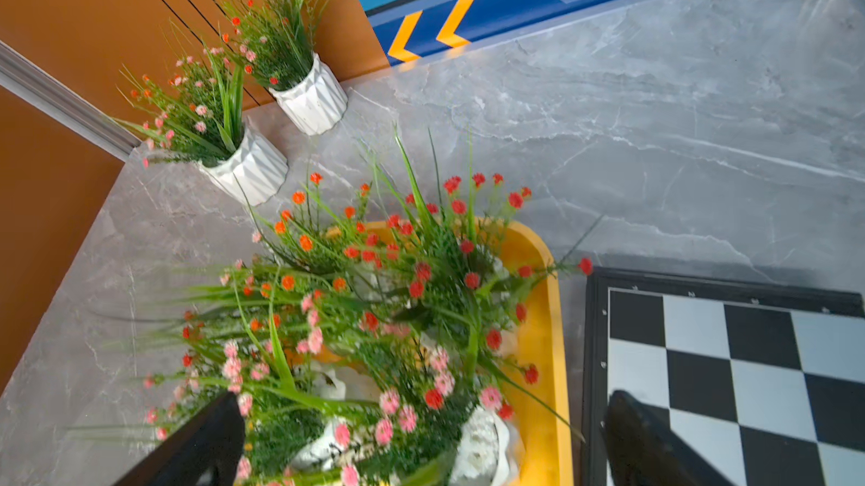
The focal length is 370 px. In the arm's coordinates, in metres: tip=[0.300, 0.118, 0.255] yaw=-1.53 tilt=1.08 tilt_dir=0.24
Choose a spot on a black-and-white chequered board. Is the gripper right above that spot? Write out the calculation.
Black-and-white chequered board: at (750, 365)
Spot straight below the gripper: (526, 442)
Gap right in the image ≈ 0.146 m
Gap up in the image ≈ 0.039 m
Image right, in the arm's axes = (cos(yaw), sin(yaw)) = (cos(-1.53), sin(-1.53)) = (0.041, -0.999)
Image up, in the arm's axes = (-sin(yaw), cos(yaw)) = (0.999, 0.041)
Move = gap right × image right + gap up × image up = 0.146 × (0.041, -0.999) + 0.039 × (0.999, 0.041) = (0.045, -0.144) m
Target = tip + move = (0.300, 0.118) + (0.045, -0.144) = (0.345, -0.026) m
Length of the move = √(0.045² + (-0.144)²) = 0.151 m
Lined up (within 0.02 m)? 0.151 ≥ 0.02, so no
